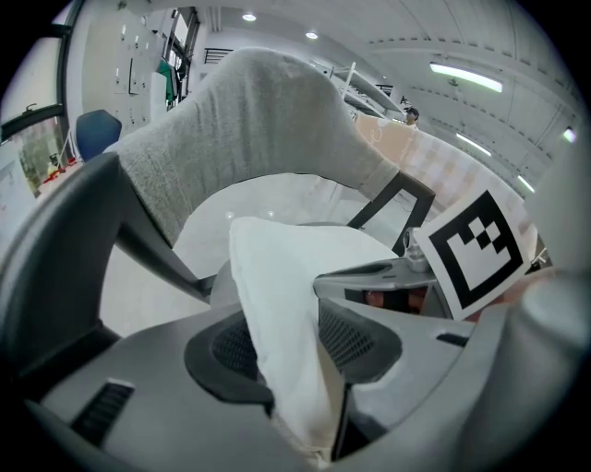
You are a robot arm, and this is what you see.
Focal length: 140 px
Query: The surface at x=288, y=208 closer than the surface at x=412, y=195?
a) No
b) Yes
Result: a) No
Query: How far does the surface at x=414, y=282 lie from the point of view of this shot?
a) 0.145 m
b) 0.073 m
Result: b) 0.073 m
Query: What's the camera's distance to the surface at x=358, y=114?
a) 0.183 m
b) 0.304 m
c) 0.844 m
d) 0.507 m
Result: d) 0.507 m
Query: Find out if the surface at x=393, y=195 is farther than 0.5 m from the camera
a) No
b) Yes
Result: a) No
